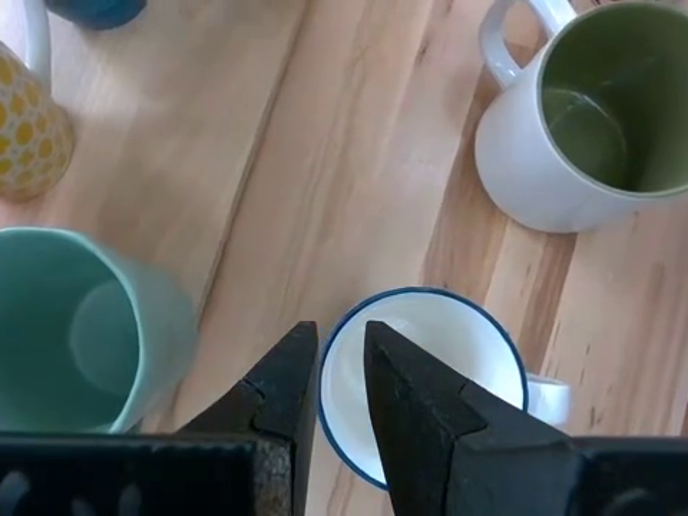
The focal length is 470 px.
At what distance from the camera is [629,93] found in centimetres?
28.5

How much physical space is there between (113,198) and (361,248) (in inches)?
5.99

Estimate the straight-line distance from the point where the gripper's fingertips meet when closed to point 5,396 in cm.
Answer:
16.0

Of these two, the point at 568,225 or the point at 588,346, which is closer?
the point at 568,225

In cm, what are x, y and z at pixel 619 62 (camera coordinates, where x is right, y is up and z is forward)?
(15.1, 10.8, 26.9)

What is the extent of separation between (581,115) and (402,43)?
0.406 ft

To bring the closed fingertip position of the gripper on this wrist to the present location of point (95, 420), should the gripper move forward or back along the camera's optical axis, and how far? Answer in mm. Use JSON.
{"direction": "forward", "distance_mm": 93}

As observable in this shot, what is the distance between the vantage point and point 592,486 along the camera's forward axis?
0.039 m

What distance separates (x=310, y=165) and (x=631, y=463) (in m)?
0.283

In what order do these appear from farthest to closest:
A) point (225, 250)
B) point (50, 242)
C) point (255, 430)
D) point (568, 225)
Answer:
point (225, 250)
point (568, 225)
point (50, 242)
point (255, 430)

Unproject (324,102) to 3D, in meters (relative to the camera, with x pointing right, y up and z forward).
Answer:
(-0.014, 0.104, 0.311)

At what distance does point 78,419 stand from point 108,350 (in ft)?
0.142

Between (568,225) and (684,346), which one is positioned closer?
(568,225)

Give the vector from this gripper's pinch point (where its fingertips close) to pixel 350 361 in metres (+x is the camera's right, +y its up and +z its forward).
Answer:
(0.002, -0.023, 0.083)

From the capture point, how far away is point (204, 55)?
0.869 feet

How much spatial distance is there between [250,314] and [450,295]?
145 millimetres

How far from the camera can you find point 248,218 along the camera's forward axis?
30.0 centimetres

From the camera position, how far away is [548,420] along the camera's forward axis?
0.659 feet

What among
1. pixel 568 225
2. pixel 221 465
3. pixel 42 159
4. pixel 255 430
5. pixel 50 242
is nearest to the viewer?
pixel 221 465

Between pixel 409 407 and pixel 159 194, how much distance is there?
0.725 ft

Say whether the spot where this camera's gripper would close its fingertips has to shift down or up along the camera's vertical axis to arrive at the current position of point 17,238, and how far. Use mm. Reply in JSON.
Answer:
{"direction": "up", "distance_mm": 27}

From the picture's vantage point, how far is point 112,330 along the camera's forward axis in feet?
0.777

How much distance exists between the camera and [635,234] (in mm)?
309

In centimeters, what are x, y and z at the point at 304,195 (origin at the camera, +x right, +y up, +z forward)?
(-2.7, 4.1, 30.4)

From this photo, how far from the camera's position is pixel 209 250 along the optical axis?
253 millimetres

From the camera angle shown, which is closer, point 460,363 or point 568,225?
point 460,363

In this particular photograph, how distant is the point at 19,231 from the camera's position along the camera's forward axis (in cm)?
15.1
